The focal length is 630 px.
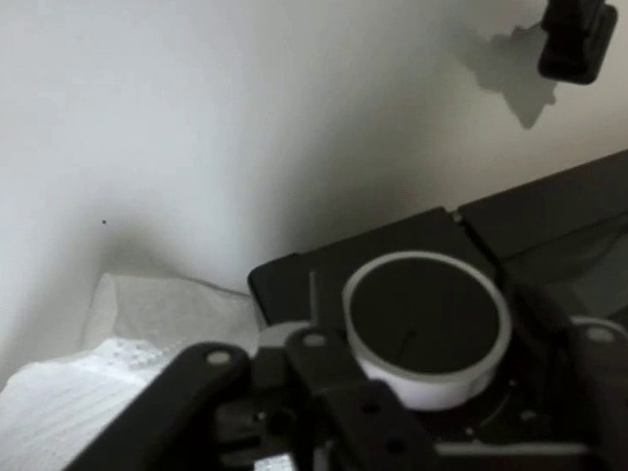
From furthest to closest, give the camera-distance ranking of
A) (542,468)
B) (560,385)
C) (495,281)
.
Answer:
(495,281) > (560,385) > (542,468)

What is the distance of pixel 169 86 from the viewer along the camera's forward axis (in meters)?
0.177

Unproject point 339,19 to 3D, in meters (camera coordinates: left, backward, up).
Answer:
(-0.007, -0.184, 0.063)

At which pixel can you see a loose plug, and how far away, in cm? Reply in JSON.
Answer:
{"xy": [578, 30], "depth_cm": 18.3}

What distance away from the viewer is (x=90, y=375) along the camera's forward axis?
192 millimetres

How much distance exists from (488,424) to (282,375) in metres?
0.060

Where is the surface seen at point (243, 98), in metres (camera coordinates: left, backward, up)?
(0.021, -0.187, 0.041)

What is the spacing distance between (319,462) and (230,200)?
0.375ft

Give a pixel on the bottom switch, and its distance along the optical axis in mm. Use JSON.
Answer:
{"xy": [423, 312], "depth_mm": 159}

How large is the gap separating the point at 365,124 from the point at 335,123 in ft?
0.037

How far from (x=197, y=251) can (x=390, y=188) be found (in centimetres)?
7.2

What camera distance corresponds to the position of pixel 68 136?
0.174 metres

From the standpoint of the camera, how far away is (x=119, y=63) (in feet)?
0.551

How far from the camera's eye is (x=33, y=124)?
0.169 meters

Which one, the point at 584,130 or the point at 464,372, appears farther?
the point at 584,130

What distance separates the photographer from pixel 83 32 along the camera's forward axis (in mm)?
160

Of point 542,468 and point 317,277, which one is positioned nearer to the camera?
point 542,468

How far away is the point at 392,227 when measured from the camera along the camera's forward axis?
0.662 feet

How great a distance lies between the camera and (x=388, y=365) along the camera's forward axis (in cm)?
14.9
